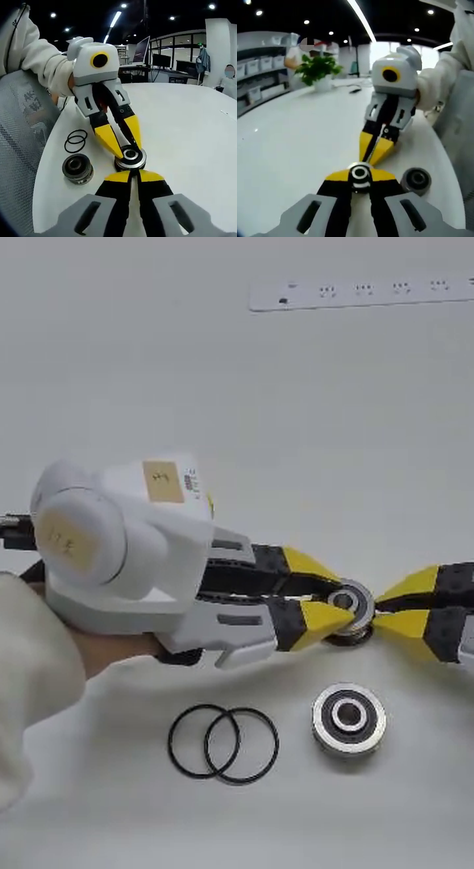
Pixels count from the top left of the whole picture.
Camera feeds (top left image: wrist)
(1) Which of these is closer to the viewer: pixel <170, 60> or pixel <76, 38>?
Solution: pixel <76, 38>
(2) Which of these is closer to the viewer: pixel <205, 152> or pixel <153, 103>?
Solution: pixel <205, 152>
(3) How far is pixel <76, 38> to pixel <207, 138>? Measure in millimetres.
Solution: 321
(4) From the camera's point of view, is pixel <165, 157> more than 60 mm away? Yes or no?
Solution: Yes.
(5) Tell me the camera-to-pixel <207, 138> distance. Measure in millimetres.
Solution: 159
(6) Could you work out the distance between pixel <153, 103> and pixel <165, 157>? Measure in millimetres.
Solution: 218
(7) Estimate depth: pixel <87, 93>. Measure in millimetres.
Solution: 155
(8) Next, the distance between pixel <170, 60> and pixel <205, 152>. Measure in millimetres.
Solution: 3013
